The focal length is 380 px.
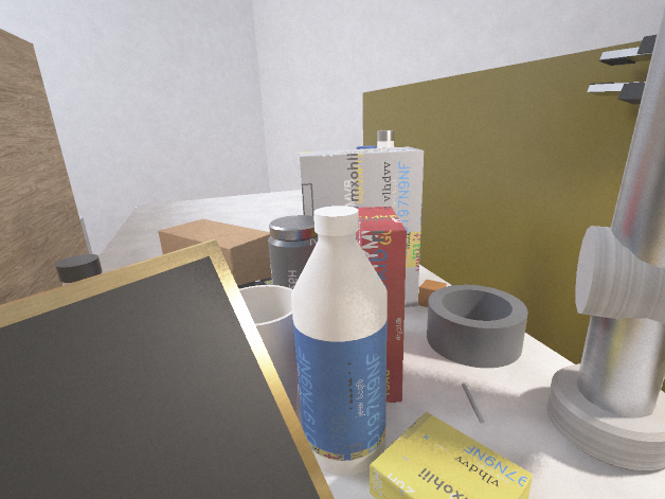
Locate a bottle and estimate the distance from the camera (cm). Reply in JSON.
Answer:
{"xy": [341, 346], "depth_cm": 24.9}

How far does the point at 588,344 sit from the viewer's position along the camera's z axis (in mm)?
299

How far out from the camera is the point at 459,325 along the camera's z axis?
39.5cm

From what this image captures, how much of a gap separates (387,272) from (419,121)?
88.7cm

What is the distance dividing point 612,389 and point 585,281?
3.32 inches

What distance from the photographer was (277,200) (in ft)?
4.173

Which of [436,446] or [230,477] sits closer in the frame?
[230,477]

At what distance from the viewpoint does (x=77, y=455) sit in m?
0.155

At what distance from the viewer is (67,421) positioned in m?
0.156

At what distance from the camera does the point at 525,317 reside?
401mm

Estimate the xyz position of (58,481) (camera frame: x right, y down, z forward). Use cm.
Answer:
(-10.7, 9.1, 14.9)

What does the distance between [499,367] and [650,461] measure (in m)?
0.141

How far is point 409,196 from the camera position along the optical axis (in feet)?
1.575

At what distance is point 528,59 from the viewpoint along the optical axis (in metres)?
2.267

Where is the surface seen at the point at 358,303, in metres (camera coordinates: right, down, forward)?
(0.017, 0.035, 0.244)

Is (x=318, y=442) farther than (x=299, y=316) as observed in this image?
Yes

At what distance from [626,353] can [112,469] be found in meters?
0.325

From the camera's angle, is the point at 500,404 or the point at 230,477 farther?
the point at 500,404
